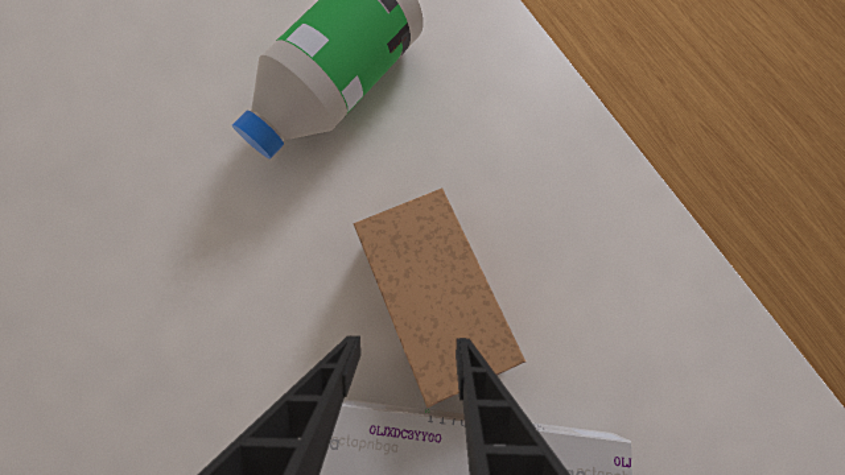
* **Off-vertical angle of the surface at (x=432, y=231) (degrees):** 90
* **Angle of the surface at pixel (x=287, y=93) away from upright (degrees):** 50
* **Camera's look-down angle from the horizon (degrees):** 74
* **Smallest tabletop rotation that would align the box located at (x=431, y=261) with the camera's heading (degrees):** 24
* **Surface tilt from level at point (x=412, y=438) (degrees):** 0
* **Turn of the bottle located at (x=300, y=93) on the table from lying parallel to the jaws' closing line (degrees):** 54
